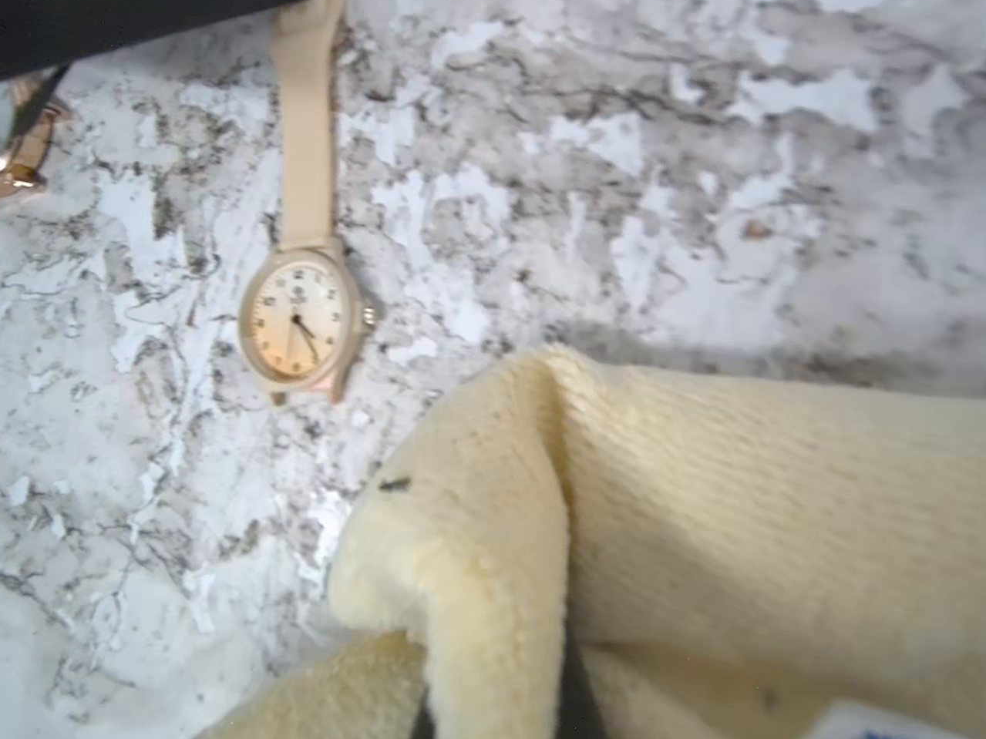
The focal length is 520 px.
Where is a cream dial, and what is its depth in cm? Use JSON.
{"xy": [294, 325], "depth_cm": 12.6}
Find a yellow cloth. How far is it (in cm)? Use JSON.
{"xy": [782, 547], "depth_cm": 7.8}
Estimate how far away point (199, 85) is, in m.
0.148
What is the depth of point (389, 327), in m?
0.122
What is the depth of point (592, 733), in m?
0.060
